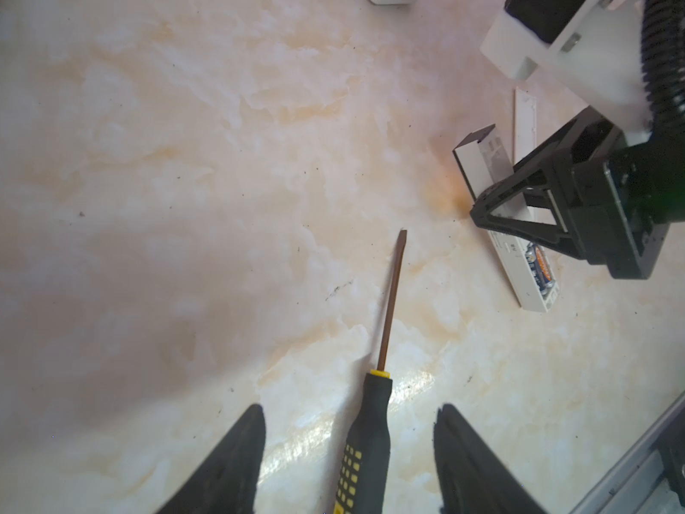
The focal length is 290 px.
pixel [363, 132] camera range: 22.1 cm
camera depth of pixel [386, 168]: 22.4 cm
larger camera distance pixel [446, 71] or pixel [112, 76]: pixel [446, 71]
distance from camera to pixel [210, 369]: 16.5 cm
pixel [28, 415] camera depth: 13.6 cm
